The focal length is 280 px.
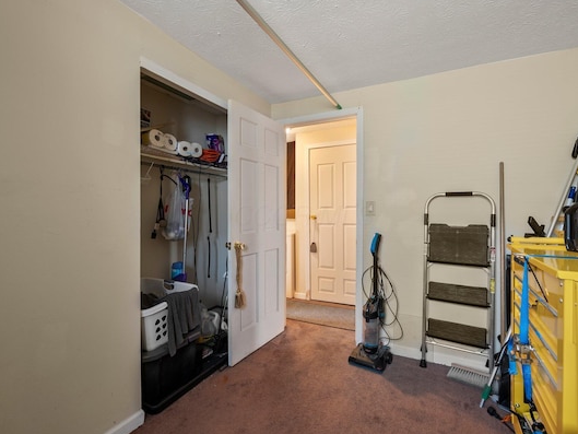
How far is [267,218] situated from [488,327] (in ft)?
6.39

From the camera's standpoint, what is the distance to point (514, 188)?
6.38ft

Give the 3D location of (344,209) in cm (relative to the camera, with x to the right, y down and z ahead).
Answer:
(76, -11, 366)

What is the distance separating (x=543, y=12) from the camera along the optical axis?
4.75 ft

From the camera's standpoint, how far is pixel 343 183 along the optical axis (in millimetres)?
3641

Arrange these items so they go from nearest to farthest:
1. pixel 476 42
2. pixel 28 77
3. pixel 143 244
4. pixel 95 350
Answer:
1. pixel 28 77
2. pixel 95 350
3. pixel 476 42
4. pixel 143 244

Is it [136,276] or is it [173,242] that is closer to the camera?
[136,276]

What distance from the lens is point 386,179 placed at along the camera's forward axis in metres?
2.39

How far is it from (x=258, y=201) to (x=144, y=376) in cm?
145

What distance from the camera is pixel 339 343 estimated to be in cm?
257

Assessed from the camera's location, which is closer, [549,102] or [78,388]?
[78,388]

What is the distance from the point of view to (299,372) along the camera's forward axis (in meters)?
2.12

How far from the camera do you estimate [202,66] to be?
210 cm

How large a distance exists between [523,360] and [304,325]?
7.31 feet

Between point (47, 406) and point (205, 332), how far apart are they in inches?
43.9

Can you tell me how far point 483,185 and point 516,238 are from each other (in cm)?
64

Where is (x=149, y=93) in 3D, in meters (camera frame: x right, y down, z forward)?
(-1.21, -1.08, 2.48)

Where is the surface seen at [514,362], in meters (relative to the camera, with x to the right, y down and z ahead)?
(0.99, 0.64, 1.17)

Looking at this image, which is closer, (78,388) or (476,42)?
(78,388)

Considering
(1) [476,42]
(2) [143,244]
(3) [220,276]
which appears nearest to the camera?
(1) [476,42]

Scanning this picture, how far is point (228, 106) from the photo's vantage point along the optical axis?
84.1 inches

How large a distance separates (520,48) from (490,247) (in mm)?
1387

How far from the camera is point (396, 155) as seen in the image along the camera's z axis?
234 centimetres
